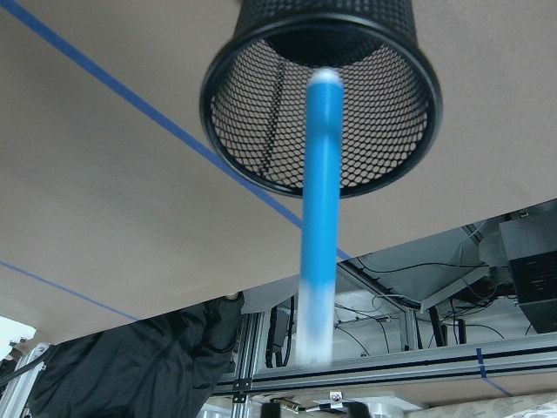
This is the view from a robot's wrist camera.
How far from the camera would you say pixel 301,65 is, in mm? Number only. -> 227
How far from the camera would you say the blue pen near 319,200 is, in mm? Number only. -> 136
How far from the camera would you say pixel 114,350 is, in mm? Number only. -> 1029
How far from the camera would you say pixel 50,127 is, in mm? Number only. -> 309
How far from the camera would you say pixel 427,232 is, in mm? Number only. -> 374
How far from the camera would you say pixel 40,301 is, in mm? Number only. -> 649
